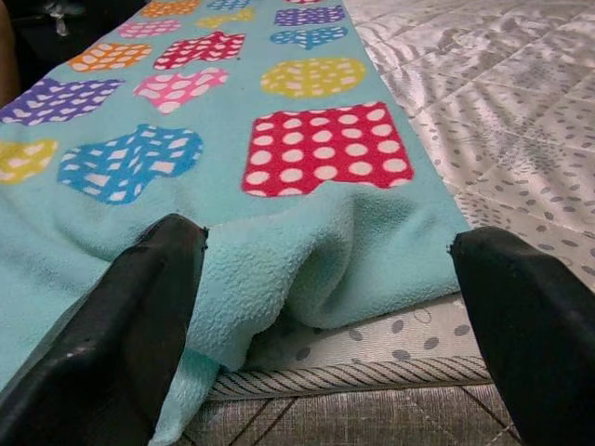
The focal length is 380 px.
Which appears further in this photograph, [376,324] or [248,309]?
[376,324]

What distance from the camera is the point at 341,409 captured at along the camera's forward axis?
0.168 meters

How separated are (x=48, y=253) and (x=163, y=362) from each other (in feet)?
0.751

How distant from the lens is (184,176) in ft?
1.039

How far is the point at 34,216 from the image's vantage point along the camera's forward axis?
0.957 feet

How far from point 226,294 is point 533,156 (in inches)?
10.72

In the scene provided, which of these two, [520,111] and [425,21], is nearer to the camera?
[520,111]

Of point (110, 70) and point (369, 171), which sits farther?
point (110, 70)

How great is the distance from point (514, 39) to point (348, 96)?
0.945 ft

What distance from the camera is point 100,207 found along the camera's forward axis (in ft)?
0.956

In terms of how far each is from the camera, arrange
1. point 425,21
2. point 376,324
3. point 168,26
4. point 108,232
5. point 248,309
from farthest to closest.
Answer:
point 168,26, point 425,21, point 108,232, point 376,324, point 248,309

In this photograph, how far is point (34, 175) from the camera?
1.120 ft

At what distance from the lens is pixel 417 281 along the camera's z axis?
20.2 cm

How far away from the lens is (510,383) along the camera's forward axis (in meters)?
0.076

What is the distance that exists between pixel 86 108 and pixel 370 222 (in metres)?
0.394

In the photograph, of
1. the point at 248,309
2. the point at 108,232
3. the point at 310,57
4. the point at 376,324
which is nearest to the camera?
the point at 248,309

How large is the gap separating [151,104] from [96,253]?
25.5 cm

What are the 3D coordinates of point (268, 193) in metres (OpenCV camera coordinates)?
(-0.021, -0.019, 0.287)

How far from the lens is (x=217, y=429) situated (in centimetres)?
17.1

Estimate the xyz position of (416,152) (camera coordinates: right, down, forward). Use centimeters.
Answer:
(10.1, -5.6, 31.7)

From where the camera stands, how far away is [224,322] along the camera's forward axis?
0.527ft

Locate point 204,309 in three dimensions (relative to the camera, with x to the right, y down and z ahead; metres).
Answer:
(-0.039, 0.039, 0.161)
